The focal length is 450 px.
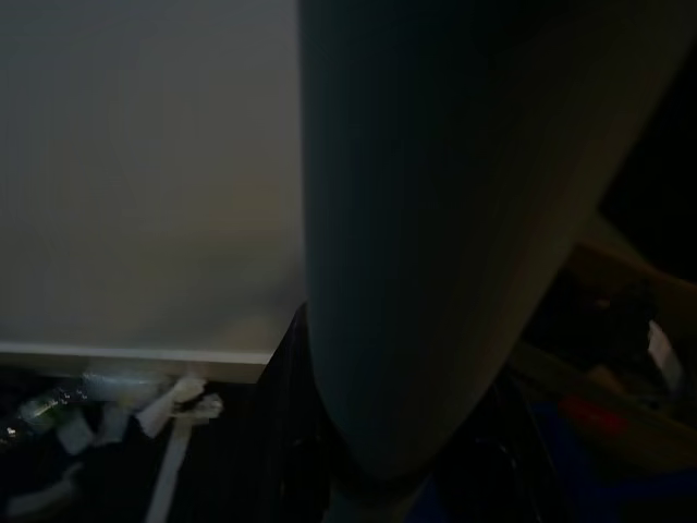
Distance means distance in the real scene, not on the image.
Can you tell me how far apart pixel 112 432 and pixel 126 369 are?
0.332ft

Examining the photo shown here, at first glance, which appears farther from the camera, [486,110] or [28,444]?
[28,444]

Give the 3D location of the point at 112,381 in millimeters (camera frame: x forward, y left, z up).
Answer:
(745, 406, -203)

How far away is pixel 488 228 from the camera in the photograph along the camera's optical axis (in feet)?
0.154

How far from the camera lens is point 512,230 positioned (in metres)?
0.047

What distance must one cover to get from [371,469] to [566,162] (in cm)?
5.2

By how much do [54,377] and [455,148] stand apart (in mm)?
934

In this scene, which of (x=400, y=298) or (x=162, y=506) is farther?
(x=162, y=506)

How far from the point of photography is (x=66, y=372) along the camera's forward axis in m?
0.777

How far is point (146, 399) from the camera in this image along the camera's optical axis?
2.418 feet

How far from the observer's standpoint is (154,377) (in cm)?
75.2

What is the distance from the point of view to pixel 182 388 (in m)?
0.745

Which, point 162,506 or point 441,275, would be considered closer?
point 441,275

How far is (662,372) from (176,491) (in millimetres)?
848

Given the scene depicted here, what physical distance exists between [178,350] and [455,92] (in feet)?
2.536

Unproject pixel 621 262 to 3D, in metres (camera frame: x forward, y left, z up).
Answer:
(0.802, -0.499, 0.001)

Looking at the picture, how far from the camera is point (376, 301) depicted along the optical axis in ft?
0.178

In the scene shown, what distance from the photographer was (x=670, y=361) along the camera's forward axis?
779mm

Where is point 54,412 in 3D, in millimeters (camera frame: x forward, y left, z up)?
(720, 488, -247)

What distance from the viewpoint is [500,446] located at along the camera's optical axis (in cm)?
6.4
